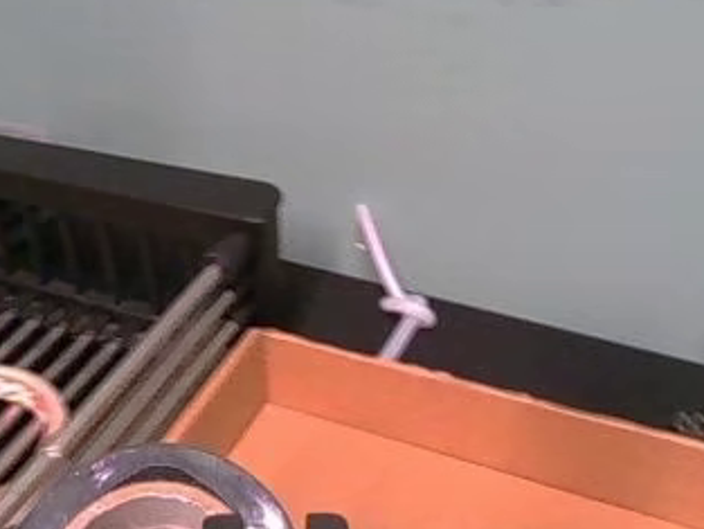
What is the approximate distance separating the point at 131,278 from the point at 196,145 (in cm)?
9.3

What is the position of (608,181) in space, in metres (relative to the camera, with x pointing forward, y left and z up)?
(0.399, -0.109, 0.036)

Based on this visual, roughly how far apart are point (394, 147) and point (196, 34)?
0.383ft

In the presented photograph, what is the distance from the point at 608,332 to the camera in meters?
0.438

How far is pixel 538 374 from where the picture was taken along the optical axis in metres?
0.408

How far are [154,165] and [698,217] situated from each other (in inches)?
9.26

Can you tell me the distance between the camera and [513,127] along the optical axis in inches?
15.86

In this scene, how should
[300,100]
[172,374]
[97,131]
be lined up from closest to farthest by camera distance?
[172,374], [300,100], [97,131]

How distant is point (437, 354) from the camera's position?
0.420 meters

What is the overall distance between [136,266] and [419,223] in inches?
5.61

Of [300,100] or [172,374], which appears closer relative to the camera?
[172,374]

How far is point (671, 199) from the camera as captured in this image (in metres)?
0.393

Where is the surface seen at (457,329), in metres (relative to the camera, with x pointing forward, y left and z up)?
(0.435, -0.049, -0.031)

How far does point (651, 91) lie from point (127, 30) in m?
0.261

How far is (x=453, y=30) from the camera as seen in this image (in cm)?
39.1

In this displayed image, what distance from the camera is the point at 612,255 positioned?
41.6cm

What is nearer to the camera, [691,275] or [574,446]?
[574,446]

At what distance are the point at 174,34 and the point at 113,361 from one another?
172 mm

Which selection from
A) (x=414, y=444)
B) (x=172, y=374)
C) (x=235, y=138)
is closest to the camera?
(x=172, y=374)

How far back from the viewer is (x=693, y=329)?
42.0 cm

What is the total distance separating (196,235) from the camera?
0.369m

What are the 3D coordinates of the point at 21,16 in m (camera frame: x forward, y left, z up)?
(0.488, 0.189, 0.142)
